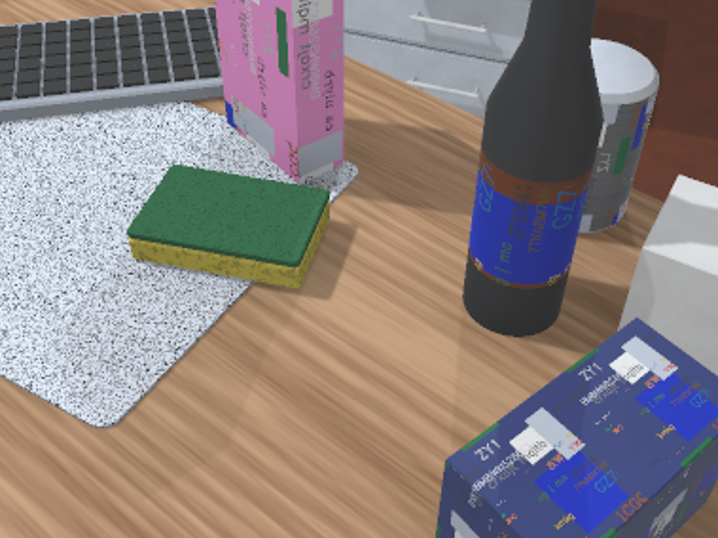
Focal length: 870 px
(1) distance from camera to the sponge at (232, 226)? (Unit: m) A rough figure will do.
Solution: I'd say 0.53 m.
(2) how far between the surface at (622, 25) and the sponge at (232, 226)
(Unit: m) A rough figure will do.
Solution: Approximately 2.04 m.
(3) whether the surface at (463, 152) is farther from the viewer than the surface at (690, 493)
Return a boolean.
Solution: True
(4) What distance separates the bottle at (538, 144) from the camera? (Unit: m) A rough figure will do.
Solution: That's 0.41 m.
